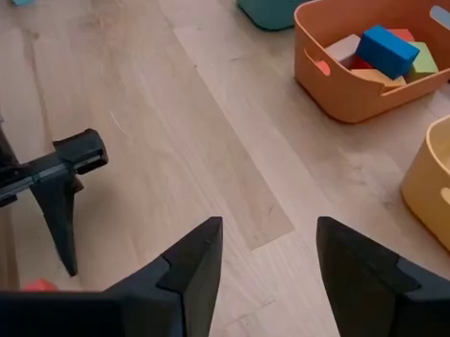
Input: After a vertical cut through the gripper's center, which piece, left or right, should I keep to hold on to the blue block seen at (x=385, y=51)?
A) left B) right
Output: B)
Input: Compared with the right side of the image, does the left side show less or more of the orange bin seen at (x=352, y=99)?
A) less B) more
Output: A)
